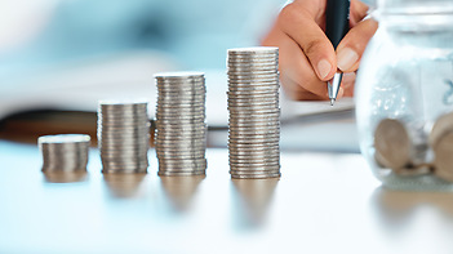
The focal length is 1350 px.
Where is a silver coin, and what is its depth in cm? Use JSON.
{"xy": [63, 138], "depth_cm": 72.7}
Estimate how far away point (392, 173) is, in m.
0.590
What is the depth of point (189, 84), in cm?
65.6
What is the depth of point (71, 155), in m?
0.712
